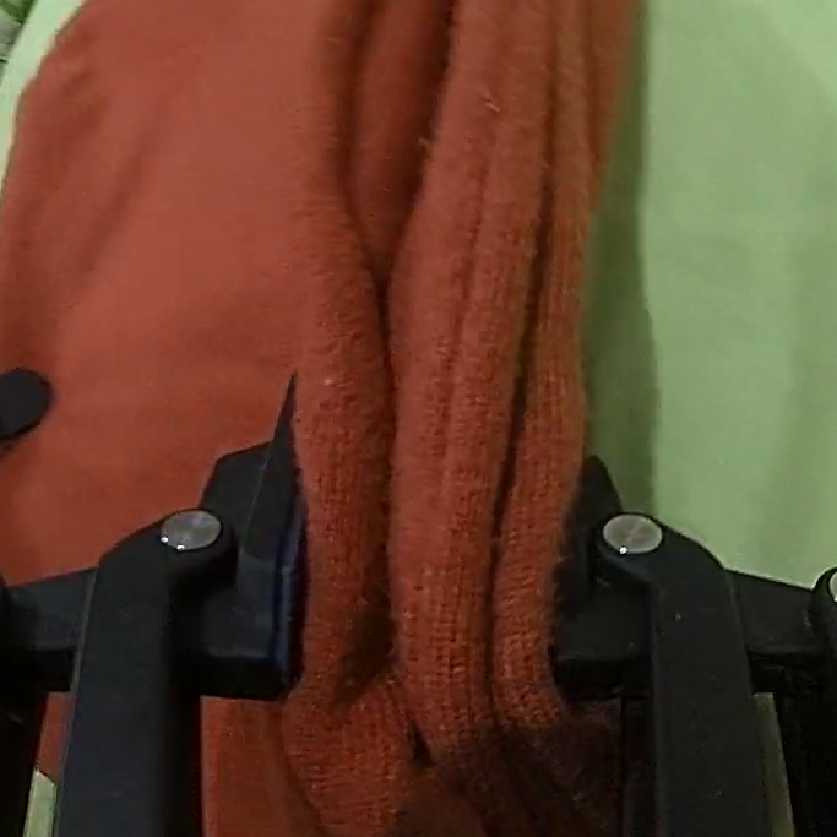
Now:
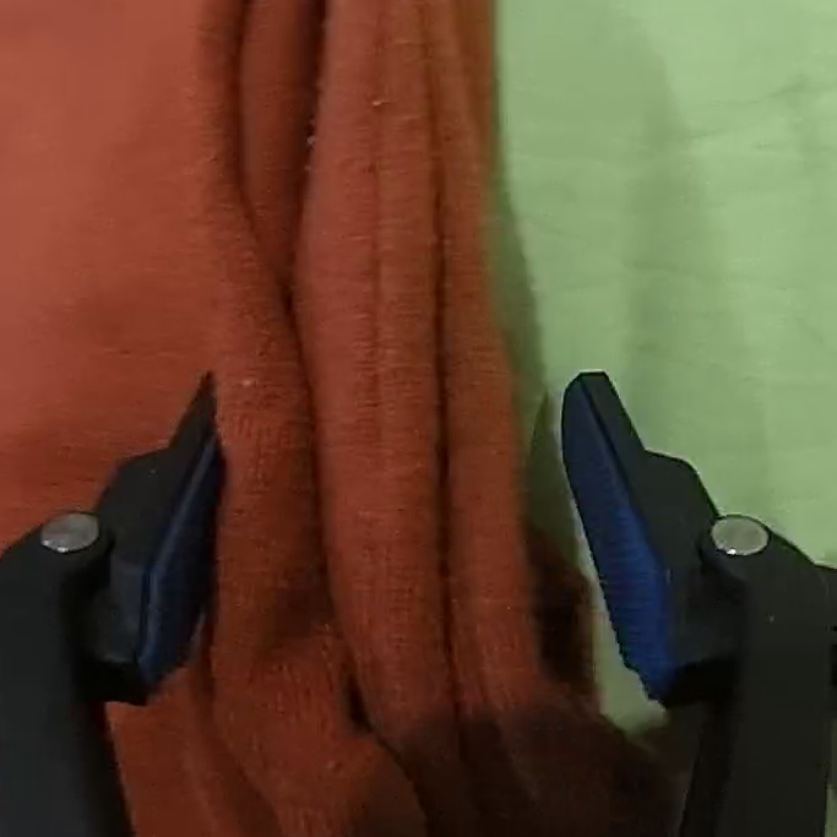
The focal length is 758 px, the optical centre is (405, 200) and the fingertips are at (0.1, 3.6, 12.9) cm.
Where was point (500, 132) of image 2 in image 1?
[637, 171]
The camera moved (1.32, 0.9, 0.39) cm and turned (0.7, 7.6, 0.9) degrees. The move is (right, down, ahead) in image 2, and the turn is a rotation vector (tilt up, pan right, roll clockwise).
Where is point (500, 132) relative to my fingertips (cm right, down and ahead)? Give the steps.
In image 1: (637, 171)
Lens distortion: too large to triangulate
Depth ≈ 14.1 cm
Right of the camera = (x - centre x) × depth / focal length = (500 - 405) × 14.1 / 758 = 1.8 cm
Down from the camera = (y - centre y) × depth / focal length = (132 - 200) × 14.1 / 758 = -1.3 cm
Offset = (right, down, depth) - fingertips = (1.8, -1.3, 14.1) - (0.1, 3.6, 12.9) = (1.7, -4.9, 1.2) cm
Between the fingers? no
